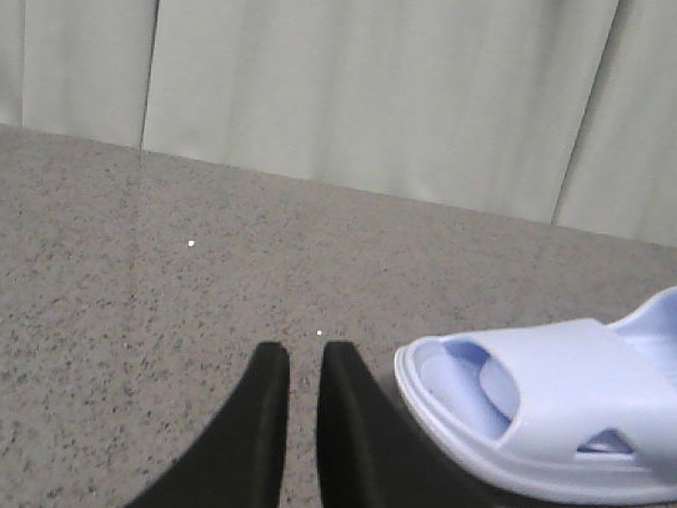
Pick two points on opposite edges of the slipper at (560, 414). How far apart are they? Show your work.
True size ≈ 9.1 cm
Endpoints: (550, 325), (570, 502)
Size in the image = √((570 - 550)² + (502 - 325)²) = 178 px
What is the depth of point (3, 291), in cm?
35.5
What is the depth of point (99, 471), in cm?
25.3
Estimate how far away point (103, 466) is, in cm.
25.6
